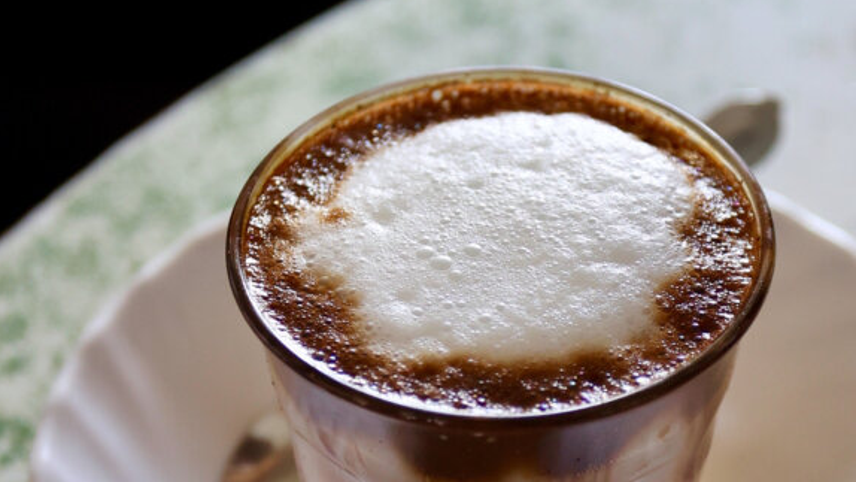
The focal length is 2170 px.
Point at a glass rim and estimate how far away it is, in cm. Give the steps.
Position in the image: (500, 415)
Edge pixels: (225, 258), (774, 254)
Size in pixels = sqrt((774 - 225)^2 + (258 - 254)^2) = 549 px
Physical size: about 7.0 cm
Distance from the camera = focal length * physical size / size in pixels = 2170 * 7.0 / 549 = 27.7 cm
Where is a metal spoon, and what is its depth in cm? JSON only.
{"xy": [269, 458], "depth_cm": 33.2}
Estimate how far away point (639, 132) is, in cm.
31.2
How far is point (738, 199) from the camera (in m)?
0.300
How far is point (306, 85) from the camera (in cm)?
41.3
